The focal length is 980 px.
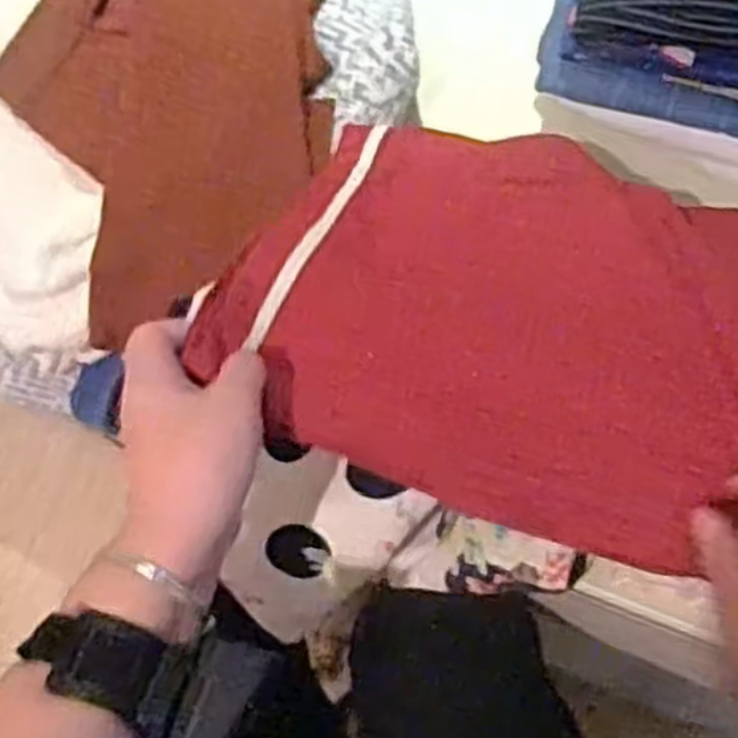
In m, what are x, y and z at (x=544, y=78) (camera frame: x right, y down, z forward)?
(0.113, -0.183, 0.624)

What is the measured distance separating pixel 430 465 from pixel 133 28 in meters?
0.334

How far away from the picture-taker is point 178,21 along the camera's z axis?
0.642m

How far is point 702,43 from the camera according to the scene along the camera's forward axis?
57.1 cm

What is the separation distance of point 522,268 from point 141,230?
0.806 ft

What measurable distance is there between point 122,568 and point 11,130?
0.360 metres

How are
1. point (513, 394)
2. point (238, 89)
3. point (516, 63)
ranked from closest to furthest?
point (513, 394), point (238, 89), point (516, 63)

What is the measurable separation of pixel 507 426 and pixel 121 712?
0.814ft

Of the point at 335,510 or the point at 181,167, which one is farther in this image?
the point at 181,167

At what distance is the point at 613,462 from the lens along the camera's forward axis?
20.84 inches

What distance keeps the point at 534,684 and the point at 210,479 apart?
316mm

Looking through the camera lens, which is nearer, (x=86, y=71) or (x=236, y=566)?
(x=236, y=566)

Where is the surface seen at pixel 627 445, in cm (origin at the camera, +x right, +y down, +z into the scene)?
(14.4, 4.2, 52.9)

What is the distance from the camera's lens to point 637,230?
0.567 metres

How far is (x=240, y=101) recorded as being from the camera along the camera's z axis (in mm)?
641

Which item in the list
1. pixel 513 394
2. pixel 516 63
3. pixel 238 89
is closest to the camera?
pixel 513 394

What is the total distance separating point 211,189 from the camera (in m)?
0.644

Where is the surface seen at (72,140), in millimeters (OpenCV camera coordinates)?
(-185, -144, 658)

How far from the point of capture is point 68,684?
0.414 m

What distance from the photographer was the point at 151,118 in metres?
0.637

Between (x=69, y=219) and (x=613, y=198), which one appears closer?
(x=613, y=198)

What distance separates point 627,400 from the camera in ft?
1.751

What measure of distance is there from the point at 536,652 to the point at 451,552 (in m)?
0.126
